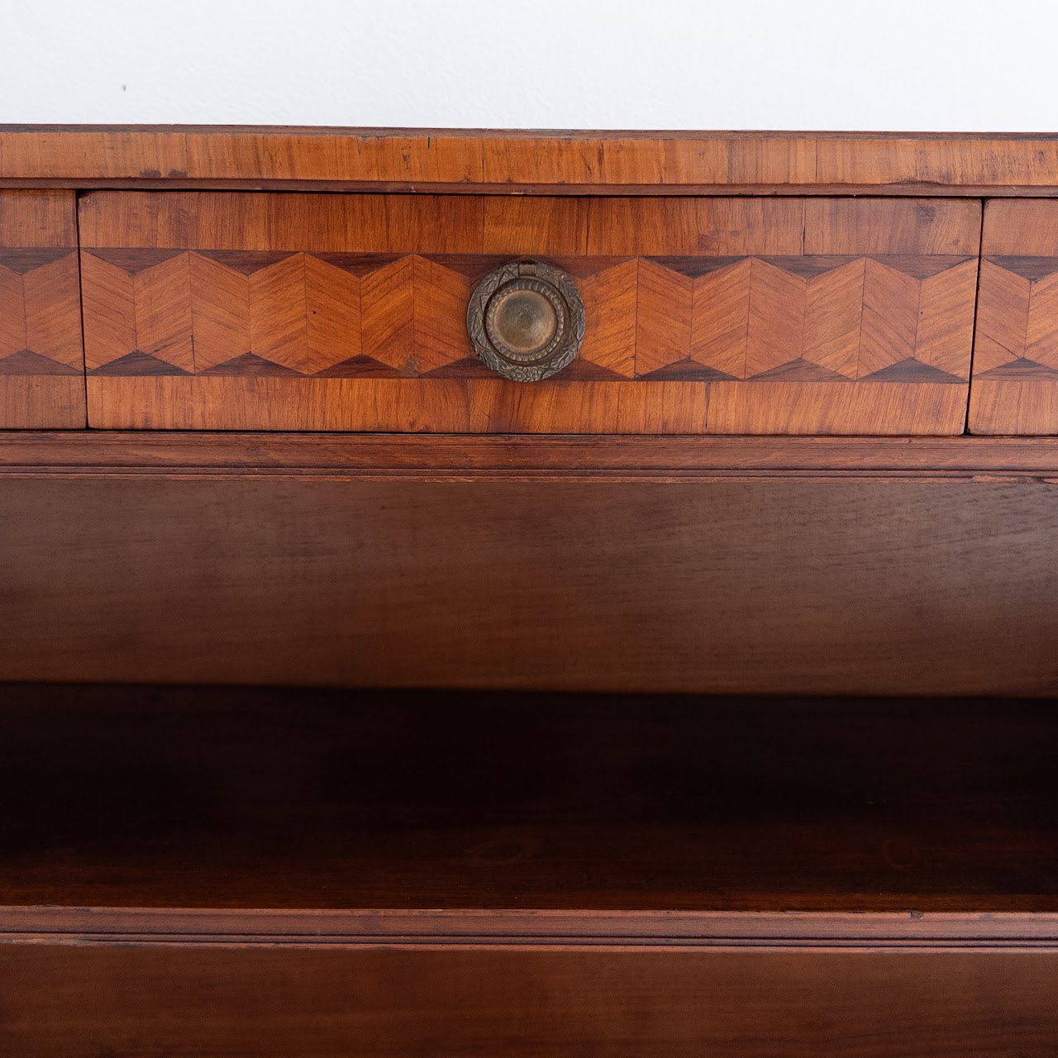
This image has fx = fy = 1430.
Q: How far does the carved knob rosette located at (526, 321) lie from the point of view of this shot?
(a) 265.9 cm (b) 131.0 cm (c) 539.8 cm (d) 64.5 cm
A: d
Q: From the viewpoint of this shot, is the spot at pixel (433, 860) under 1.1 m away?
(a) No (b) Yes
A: b
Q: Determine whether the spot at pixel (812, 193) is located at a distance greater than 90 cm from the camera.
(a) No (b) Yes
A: a
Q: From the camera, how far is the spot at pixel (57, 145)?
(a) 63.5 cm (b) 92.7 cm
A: a
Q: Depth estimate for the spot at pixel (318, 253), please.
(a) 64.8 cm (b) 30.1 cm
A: a
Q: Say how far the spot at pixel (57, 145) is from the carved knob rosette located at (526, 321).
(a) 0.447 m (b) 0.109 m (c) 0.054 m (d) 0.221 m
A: d
